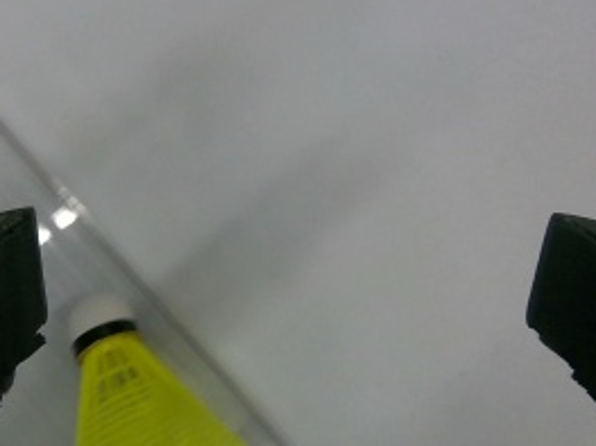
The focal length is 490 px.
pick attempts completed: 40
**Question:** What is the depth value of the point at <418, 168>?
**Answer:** 9.7 inches

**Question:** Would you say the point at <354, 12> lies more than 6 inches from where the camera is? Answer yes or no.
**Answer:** yes

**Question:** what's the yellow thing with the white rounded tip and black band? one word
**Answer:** shuttlecock

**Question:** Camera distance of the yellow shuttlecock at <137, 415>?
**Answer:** 7.0 inches

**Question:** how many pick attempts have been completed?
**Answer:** 40 pick attempts have been completed.

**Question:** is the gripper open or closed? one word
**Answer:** open

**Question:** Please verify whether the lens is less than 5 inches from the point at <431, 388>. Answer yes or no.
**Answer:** no

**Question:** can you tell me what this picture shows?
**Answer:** a yellow shuttlecock with a white tip lies by a clear edge at the lower left, next to a plain pale grey surface, with dark gripper fingers at both sides.

